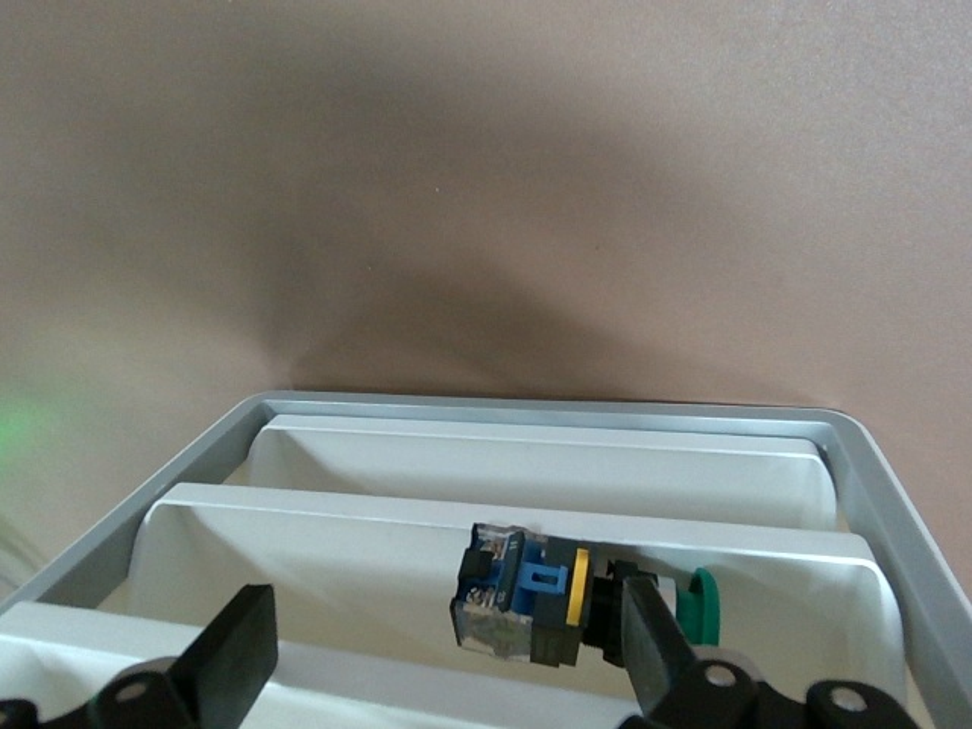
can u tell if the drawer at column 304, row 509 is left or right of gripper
left
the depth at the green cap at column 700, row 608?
16.9cm
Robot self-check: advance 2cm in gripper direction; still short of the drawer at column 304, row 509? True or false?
true
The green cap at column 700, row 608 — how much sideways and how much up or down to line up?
right 7.1cm, down 0.7cm
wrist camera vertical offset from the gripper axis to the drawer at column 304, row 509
up 0.8cm
